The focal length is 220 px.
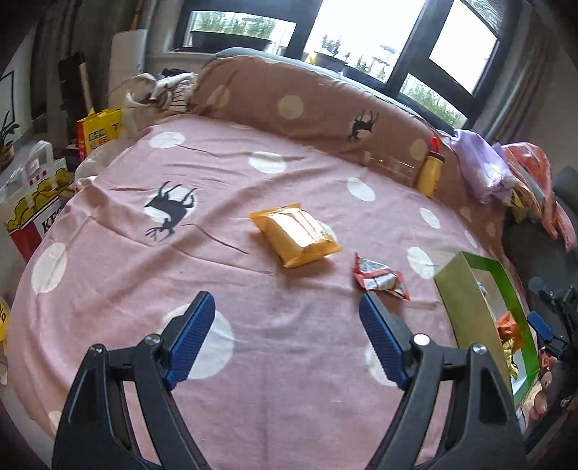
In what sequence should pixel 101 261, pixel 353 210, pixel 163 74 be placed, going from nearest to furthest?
pixel 101 261
pixel 353 210
pixel 163 74

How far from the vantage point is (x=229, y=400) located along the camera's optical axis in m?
0.136

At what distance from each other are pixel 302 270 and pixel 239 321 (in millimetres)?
95

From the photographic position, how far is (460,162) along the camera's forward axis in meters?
0.527

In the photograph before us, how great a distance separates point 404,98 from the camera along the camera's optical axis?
1.004m

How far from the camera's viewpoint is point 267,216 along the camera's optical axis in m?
0.259

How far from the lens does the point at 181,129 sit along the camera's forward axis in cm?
38.0

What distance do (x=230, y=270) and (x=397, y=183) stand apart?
0.486m

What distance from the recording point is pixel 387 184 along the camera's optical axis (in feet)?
1.614

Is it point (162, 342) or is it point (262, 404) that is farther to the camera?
point (262, 404)

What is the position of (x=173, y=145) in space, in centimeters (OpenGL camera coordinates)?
(-20.9, 16.4, -33.3)

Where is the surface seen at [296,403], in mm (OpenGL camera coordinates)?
(5, -140, -148)

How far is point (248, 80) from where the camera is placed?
454 millimetres

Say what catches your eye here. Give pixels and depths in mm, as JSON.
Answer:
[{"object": "pink polka-dot bed sheet", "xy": [119, 275], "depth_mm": 167}, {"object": "small red-and-white wrapper", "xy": [379, 277], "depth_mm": 255}, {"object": "flat orange snack packet", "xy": [294, 234], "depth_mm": 248}]

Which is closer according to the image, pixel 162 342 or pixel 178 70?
pixel 162 342

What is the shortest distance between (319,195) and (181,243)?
23.4 centimetres

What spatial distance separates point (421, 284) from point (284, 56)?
1161 mm

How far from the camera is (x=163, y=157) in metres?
0.304
